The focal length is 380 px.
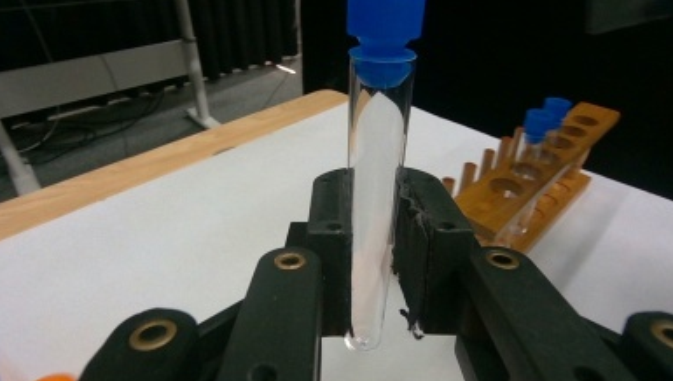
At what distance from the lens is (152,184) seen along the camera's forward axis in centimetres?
38.6

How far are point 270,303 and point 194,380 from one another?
0.056ft

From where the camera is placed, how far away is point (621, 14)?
201mm

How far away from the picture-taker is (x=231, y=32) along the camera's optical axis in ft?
7.370

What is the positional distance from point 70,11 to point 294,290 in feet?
6.747

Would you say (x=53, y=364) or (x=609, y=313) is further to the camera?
(x=609, y=313)

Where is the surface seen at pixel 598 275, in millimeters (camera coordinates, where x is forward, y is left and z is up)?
(301, -210, -68)

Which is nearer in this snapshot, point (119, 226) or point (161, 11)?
point (119, 226)

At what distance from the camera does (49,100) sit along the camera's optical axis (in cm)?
140.6

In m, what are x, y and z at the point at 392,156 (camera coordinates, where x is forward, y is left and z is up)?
(0.079, -0.012, 0.007)

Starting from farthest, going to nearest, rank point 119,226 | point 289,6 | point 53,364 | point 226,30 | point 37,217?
point 289,6, point 226,30, point 37,217, point 119,226, point 53,364

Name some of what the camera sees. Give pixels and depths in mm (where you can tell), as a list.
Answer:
- blue cap (387, 20): 64 mm
- clear test tube (374, 196)

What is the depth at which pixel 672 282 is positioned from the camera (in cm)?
29.7

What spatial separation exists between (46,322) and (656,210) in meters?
0.531

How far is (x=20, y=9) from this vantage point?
1.456 m

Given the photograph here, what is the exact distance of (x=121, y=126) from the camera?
1.800 metres

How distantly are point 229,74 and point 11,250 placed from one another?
7.336ft

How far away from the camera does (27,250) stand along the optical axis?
0.309m
